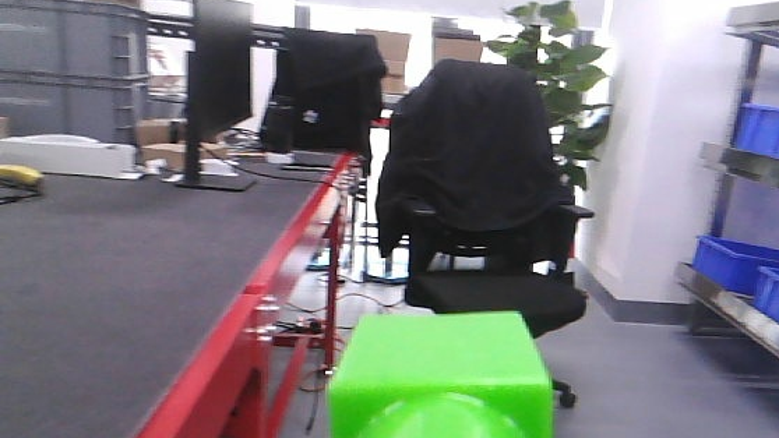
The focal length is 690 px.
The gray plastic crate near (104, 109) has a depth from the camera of 2146 mm.
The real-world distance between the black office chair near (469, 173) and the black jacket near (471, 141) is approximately 105 mm.
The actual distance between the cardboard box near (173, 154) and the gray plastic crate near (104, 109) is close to 397 mm.
